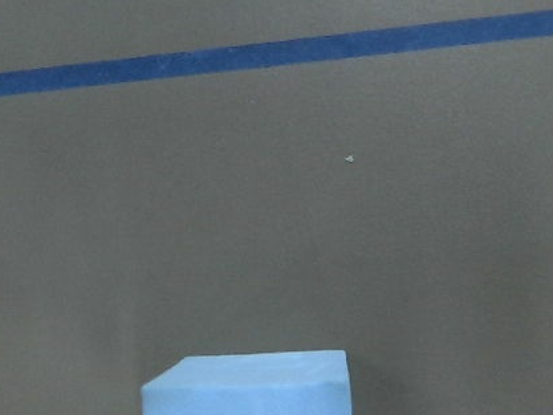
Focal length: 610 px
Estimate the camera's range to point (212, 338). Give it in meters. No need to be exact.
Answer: I'd estimate 0.24 m.
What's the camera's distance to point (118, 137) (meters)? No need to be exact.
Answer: It's 0.25 m away.
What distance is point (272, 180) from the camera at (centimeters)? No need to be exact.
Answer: The depth is 24 cm.
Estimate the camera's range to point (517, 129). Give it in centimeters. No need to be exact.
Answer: 23 cm.
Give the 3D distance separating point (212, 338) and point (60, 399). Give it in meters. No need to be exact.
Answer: They're about 0.07 m apart.
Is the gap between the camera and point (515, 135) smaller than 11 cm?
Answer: nope
